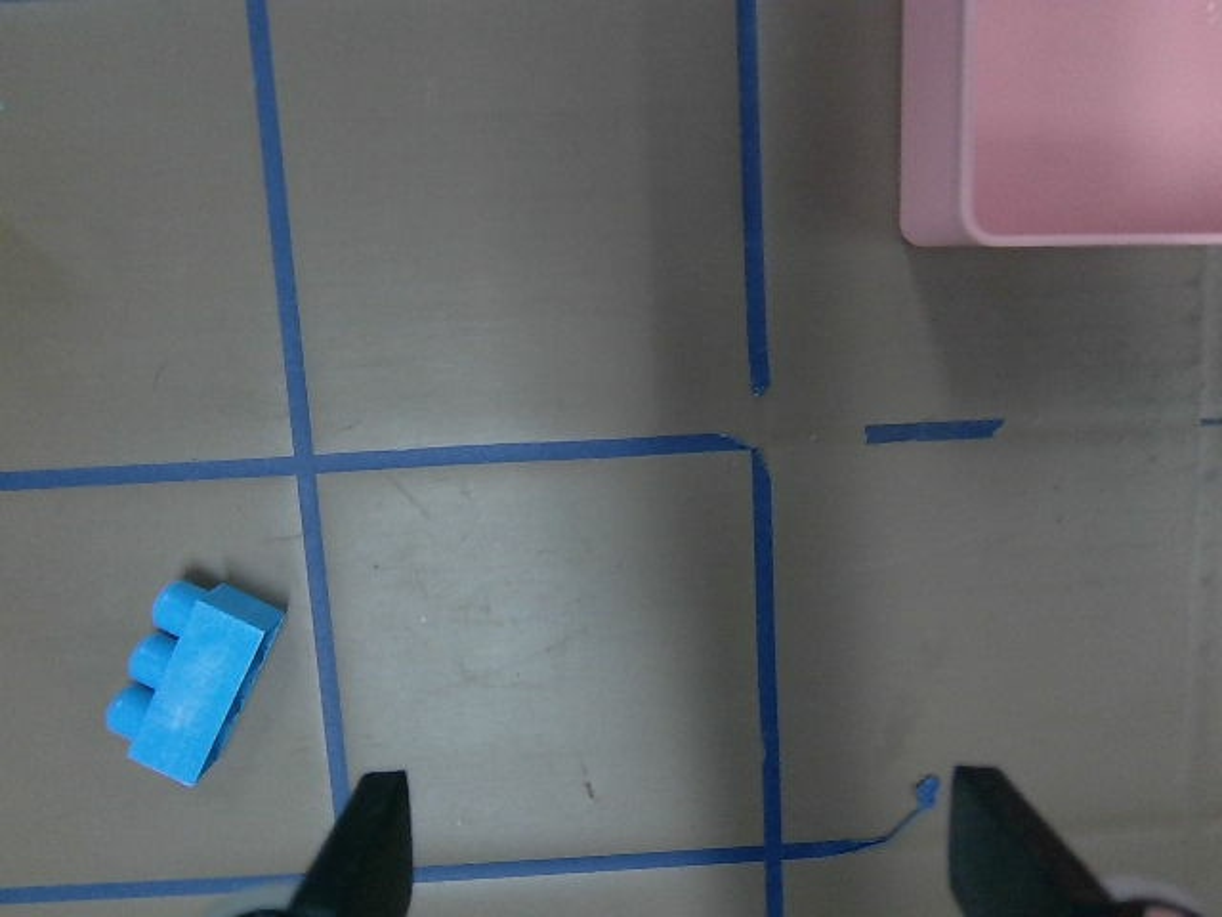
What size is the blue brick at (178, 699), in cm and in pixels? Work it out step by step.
True size ≈ 10.1 cm
Edge pixels: (148, 767), (230, 587)
Size in the image = √((230 - 148)² + (767 - 587)²) = 198 px
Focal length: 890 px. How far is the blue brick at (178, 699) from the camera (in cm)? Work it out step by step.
Depth = focal length · true size / size in the image = 890 · 10.1 / 198 = 45.4 cm
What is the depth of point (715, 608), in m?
0.485
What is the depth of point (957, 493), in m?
0.478
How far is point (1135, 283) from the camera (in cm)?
46.3
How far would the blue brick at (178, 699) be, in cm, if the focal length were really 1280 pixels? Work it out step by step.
Depth = focal length · true size / size in the image = 1280 · 10.1 / 198 = 65.3 cm
